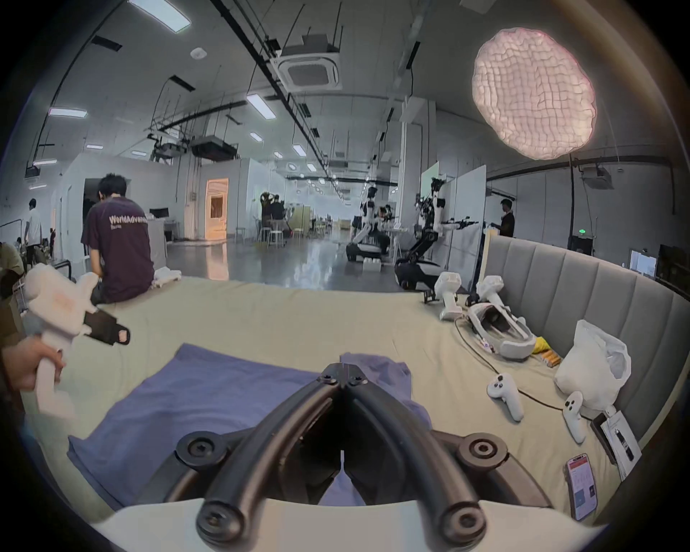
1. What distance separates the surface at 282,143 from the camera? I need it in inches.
236.8
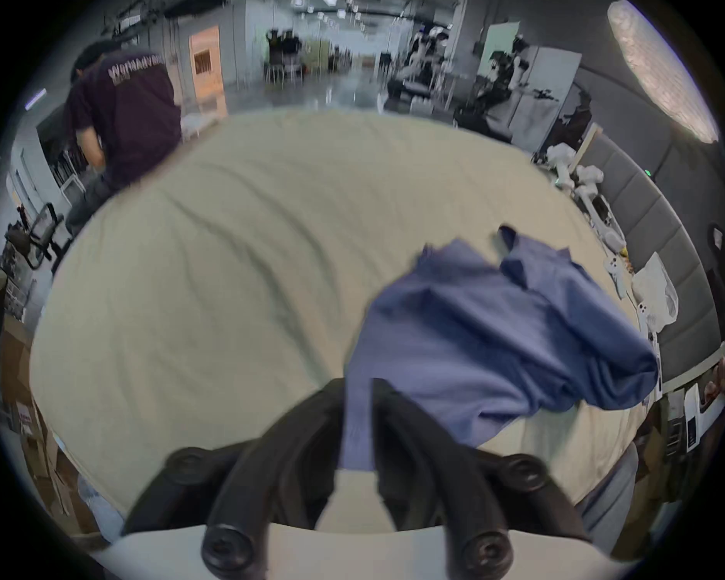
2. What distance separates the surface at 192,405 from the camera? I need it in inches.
6.0
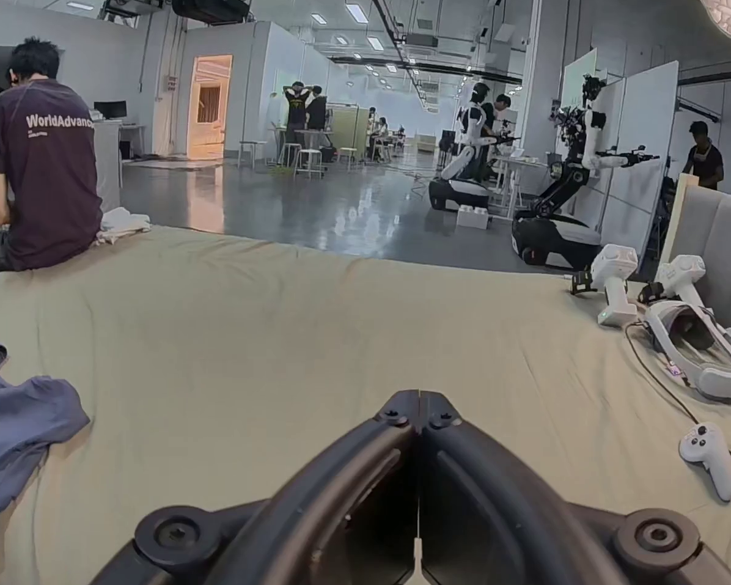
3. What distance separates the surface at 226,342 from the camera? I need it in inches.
21.8
